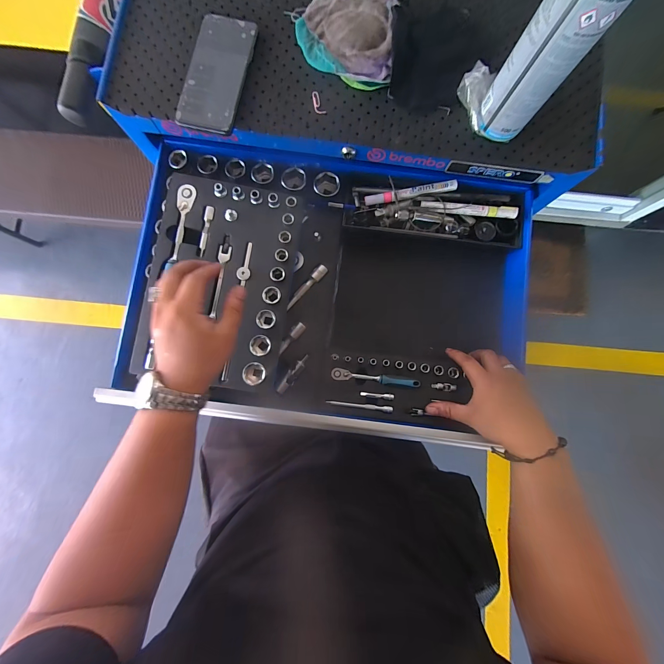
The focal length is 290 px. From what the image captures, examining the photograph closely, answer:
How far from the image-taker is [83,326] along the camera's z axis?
1351 millimetres

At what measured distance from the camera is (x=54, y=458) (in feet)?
4.41

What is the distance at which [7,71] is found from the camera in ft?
3.85

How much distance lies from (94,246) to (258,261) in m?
1.56

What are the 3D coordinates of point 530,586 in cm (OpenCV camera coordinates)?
(22.8, 29.2, 32.9)

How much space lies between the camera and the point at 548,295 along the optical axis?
4.649ft

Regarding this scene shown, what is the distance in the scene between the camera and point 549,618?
1.015 feet

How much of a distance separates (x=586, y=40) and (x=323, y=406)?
483mm

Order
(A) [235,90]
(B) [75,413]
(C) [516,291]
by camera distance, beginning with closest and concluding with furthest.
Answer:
(A) [235,90]
(C) [516,291]
(B) [75,413]

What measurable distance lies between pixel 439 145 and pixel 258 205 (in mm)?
261

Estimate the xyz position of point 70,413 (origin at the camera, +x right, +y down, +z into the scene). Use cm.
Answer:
(-120.8, 37.7, 132.6)

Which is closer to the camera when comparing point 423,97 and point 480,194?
point 423,97

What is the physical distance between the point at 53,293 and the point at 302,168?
1.63m

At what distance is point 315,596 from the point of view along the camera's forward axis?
387mm

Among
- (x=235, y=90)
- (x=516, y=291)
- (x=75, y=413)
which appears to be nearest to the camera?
(x=235, y=90)

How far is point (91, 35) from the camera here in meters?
0.42

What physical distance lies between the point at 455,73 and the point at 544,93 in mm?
132

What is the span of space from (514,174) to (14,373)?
6.242ft

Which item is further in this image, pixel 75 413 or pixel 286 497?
pixel 75 413

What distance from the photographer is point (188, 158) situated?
0.45 meters

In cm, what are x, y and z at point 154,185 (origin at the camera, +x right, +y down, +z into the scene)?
(-27.1, -22.4, 43.7)

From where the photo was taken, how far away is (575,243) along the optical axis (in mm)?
1355
